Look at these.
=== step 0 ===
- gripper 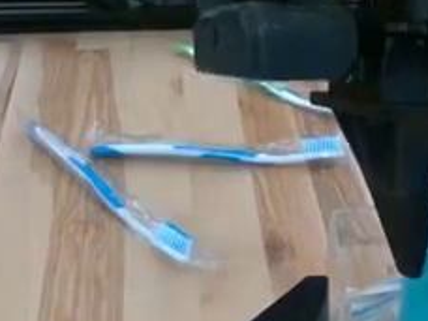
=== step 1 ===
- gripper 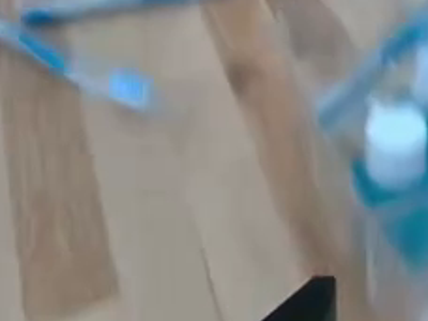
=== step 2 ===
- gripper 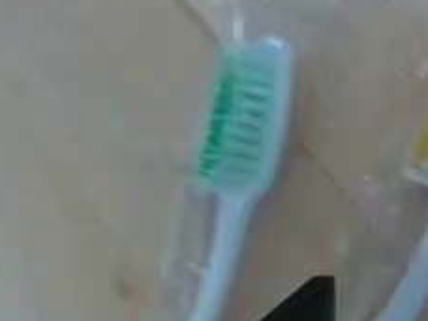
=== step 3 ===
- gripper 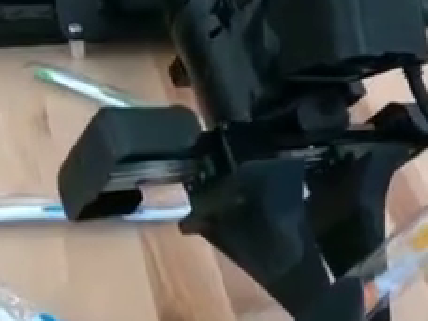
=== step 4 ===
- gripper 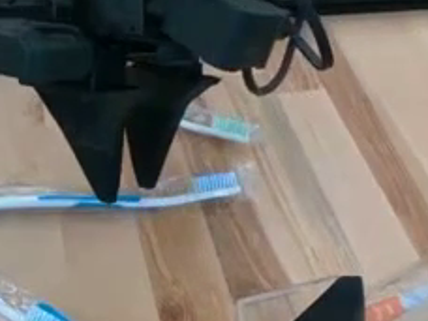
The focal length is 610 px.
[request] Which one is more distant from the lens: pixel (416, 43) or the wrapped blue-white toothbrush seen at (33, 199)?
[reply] Pixel (416, 43).
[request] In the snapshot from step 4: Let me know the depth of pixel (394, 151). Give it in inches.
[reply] 18.5 in.
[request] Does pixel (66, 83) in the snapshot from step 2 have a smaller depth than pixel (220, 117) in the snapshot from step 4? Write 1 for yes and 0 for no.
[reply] 1
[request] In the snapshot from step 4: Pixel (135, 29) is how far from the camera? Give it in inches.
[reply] 12.3 in.
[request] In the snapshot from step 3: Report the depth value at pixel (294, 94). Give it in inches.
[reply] 9.6 in.
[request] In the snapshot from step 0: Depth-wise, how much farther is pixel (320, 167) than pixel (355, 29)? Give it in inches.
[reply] 10.9 in.
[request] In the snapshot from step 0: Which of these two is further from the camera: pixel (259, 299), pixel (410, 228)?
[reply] Pixel (259, 299).
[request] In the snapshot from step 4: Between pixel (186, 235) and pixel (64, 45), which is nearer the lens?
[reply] Pixel (64, 45).
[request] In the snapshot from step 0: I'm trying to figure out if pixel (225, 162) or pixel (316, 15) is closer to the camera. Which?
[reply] Pixel (316, 15).
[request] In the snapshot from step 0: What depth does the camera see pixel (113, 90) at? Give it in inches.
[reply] 21.0 in.
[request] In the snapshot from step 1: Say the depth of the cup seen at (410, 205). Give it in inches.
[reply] 9.6 in.
